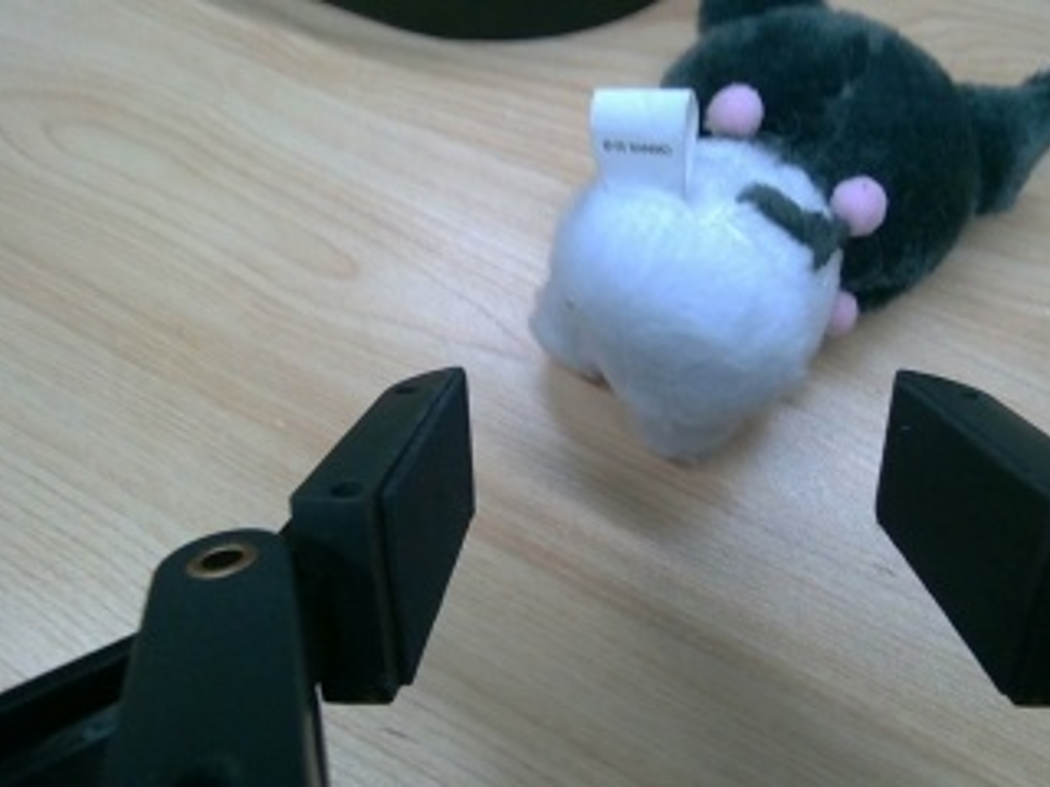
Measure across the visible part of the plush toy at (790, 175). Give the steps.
Physical size ≈ 9.0 cm
Endpoints: (601, 379), (914, 42)
Apparent size = √((914 − 601)² + (379 − 42)²) = 460 px
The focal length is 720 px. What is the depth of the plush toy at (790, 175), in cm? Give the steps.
Depth = focal length × physical size ÷ apparent size = 720 × 9.0 ÷ 460 = 14.1 cm
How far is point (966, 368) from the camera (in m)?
0.164
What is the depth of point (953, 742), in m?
0.129
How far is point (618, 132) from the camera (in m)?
0.114
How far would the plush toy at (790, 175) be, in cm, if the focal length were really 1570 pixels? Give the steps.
Depth = focal length × physical size ÷ apparent size = 1570 × 9.0 ÷ 460 = 30.7 cm
